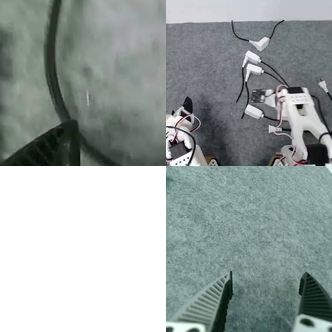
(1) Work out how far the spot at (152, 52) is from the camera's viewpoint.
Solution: 13.0 centimetres
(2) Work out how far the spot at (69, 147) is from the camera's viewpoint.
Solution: 11.6 centimetres
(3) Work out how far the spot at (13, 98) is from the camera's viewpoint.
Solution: 13.9 centimetres
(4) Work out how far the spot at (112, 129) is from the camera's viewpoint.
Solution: 14.5 centimetres
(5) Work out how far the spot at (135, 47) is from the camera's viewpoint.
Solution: 13.0 centimetres
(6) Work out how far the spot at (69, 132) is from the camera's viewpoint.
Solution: 11.9 centimetres
